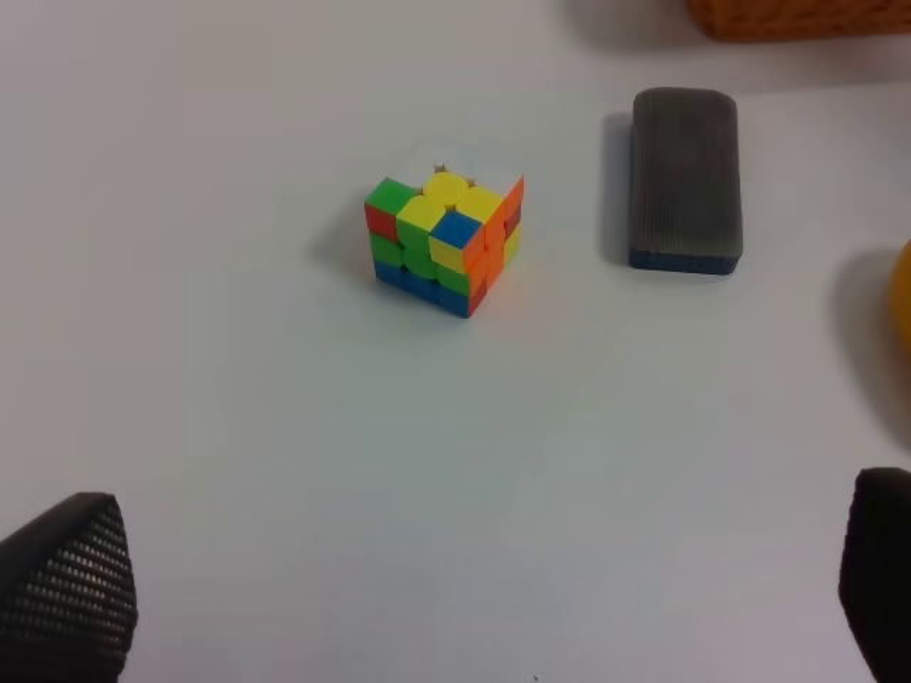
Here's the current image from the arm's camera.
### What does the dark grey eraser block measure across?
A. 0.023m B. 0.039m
B

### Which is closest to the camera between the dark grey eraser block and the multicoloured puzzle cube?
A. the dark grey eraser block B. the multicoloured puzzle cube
B

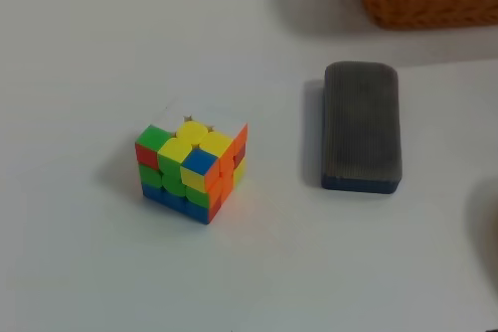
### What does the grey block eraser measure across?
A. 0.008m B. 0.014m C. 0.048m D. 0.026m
C

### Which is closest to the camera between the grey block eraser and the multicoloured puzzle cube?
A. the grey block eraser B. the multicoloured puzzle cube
B

